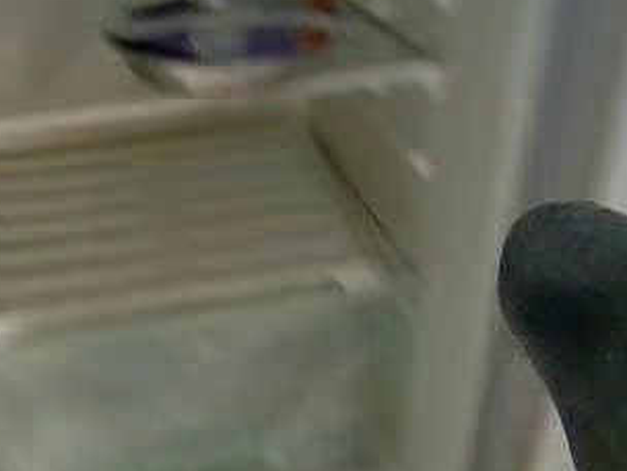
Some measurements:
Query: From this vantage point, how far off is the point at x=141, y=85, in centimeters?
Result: about 53.2 cm
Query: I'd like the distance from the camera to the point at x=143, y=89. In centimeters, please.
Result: about 53.1 cm
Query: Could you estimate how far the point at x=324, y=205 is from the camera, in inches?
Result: about 28.3 in
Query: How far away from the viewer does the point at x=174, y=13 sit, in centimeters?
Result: about 57.7 cm
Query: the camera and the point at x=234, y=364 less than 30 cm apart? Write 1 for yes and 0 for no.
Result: 0
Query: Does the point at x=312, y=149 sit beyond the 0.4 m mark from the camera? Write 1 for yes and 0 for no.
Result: 1
